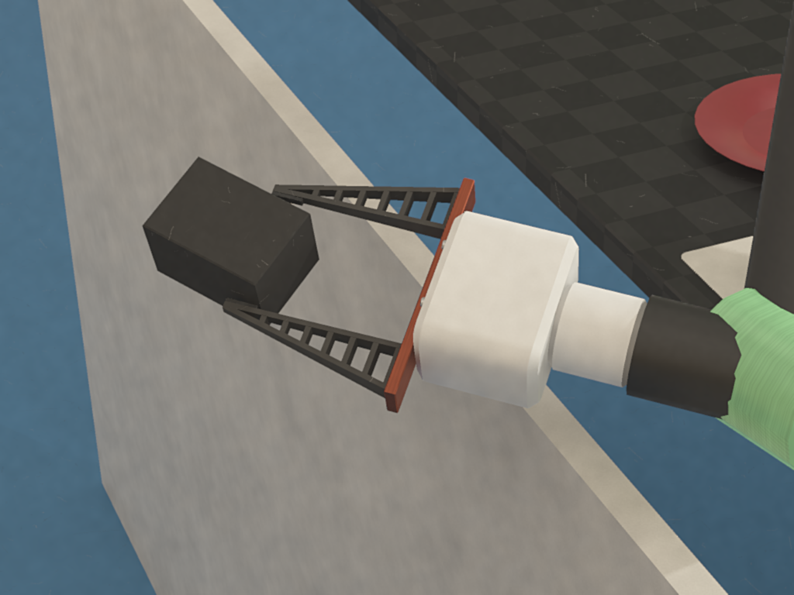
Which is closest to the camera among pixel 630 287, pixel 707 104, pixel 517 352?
pixel 517 352

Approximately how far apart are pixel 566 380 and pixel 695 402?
1.553 m

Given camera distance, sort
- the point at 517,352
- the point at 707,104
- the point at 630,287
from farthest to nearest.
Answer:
1. the point at 630,287
2. the point at 707,104
3. the point at 517,352

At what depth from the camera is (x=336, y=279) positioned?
123.9 cm

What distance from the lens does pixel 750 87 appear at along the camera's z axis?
1755mm

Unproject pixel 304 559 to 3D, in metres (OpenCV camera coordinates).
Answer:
(-0.072, 0.203, 1.485)

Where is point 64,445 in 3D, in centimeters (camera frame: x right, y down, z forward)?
(-40.9, 18.3, 236.6)

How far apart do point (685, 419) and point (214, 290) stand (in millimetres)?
1489

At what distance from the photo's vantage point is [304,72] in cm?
322.5

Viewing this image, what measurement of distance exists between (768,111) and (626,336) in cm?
87.4

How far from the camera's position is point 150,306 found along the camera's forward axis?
1.798 metres

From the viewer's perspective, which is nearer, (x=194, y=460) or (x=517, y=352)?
(x=517, y=352)

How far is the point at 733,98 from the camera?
5.708 feet

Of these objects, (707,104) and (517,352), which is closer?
(517,352)

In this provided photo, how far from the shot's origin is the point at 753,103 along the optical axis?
1740 mm

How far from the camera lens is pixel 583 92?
5.849ft

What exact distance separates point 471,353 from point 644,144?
821 millimetres

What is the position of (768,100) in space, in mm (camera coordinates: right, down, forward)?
(338, -179, 1745)

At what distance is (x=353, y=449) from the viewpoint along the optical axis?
129.3cm

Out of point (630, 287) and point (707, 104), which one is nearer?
point (707, 104)

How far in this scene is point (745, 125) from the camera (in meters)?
1.714

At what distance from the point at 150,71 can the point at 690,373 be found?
79.1 cm

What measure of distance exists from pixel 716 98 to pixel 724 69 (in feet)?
0.295
